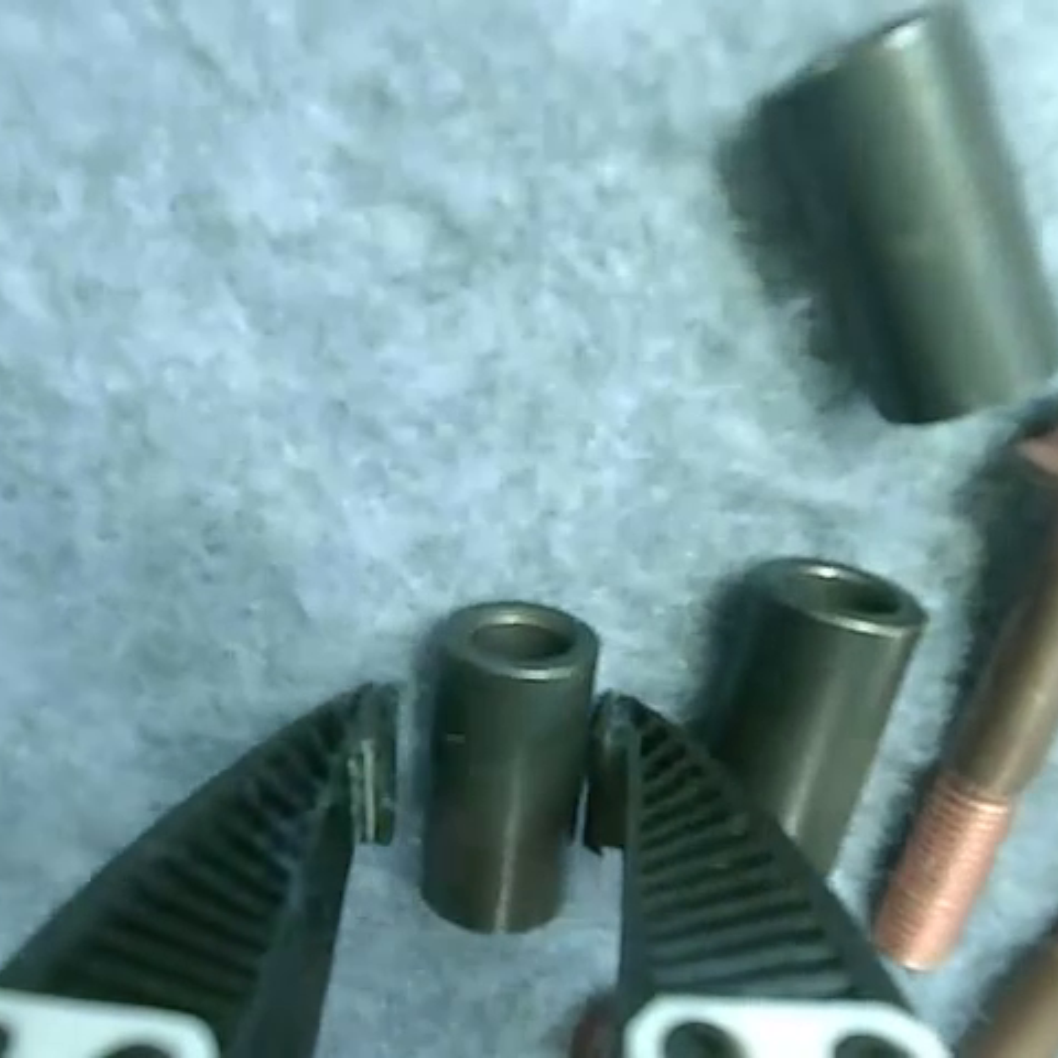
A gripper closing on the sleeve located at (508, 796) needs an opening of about 1.8 cm.
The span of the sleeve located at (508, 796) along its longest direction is 3.8 cm.
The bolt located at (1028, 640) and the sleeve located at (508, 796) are 5.7 cm apart.
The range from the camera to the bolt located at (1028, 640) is 10.5 cm.
